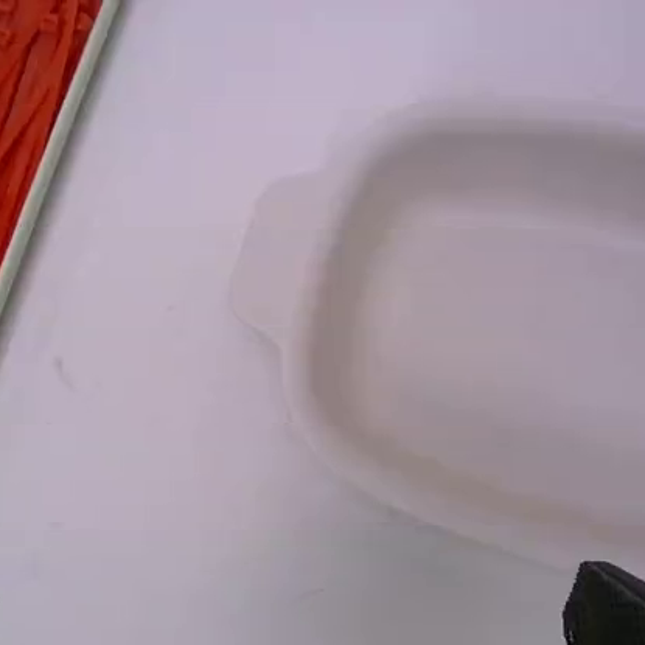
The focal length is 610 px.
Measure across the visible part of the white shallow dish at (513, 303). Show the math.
Actual size ~ 14.6 cm
Edge pixels: (498, 546), (511, 111)
Apparent size = sqrt((511 - 498)**2 + (546 - 111)**2) = 435 px
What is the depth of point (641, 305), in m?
0.224
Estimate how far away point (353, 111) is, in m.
0.260
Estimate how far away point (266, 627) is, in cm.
22.7
